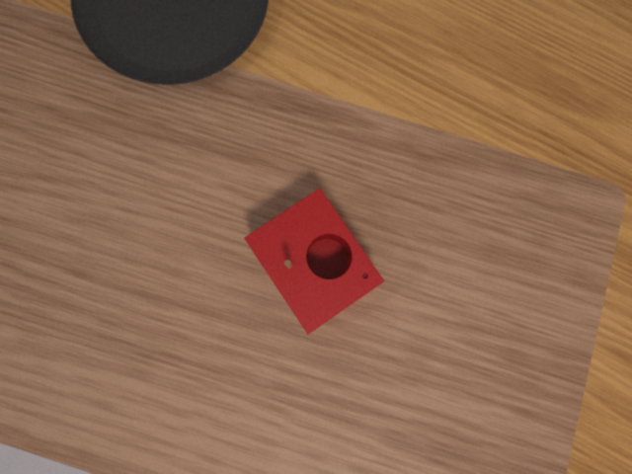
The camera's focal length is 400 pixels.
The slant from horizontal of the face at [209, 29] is 0°.
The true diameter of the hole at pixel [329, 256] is 36 millimetres.
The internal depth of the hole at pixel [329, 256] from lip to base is 36 millimetres.
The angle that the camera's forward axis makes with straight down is 7°.
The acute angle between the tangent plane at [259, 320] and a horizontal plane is 0°.
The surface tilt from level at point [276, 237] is 0°.
